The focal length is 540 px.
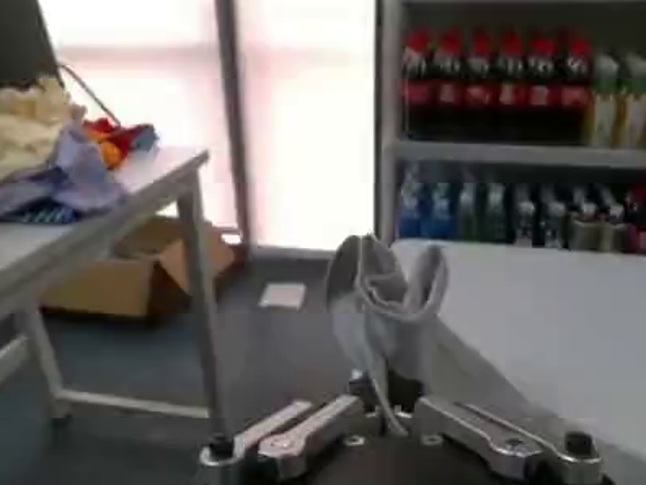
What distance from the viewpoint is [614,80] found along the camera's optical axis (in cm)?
119.4

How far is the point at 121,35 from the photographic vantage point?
2044 mm

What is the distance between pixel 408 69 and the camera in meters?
1.295

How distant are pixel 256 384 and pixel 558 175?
105.7 centimetres

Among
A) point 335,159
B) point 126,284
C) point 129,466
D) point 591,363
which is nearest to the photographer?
point 591,363

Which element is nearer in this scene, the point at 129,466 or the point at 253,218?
the point at 129,466

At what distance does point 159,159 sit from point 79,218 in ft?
0.996

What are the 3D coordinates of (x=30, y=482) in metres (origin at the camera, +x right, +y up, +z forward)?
(-0.693, -0.569, 1.291)

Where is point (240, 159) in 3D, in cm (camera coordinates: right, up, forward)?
(-31.3, 31.8, 209.8)

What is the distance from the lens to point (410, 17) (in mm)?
1530

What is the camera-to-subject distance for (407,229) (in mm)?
1419

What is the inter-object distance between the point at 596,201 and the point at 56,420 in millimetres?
1543

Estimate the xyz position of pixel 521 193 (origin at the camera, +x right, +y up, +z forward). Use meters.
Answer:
(0.524, 0.129, 1.396)

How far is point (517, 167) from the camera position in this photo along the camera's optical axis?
148.2 cm

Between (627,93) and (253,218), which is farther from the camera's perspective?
(253,218)

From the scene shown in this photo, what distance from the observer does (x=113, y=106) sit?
216.5 centimetres

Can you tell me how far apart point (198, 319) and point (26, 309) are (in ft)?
1.536

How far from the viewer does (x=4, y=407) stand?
5.023 feet

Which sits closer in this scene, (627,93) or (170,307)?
(627,93)

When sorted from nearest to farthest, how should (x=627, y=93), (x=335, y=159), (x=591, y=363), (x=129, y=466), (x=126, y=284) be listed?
(x=591, y=363), (x=627, y=93), (x=129, y=466), (x=126, y=284), (x=335, y=159)

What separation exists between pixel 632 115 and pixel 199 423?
129.8cm

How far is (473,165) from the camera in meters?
1.504

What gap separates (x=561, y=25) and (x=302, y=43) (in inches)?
34.57
